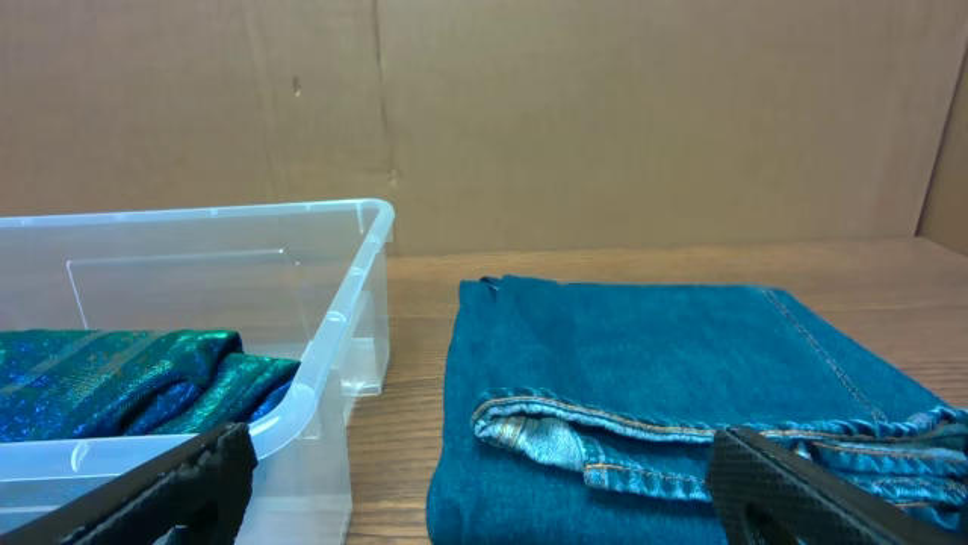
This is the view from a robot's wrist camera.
If the end effector travels 0.19 m straight along where it's pointed, does it stop short of the container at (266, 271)? True or false? Answer: true
how far do I still have to push forward to be even with the blue garment at (599, 377) Answer: around 0.196 m
How big is the sideways gap from the hand to the blue garment at (599, 377), and which way? Answer: right 0.078 m
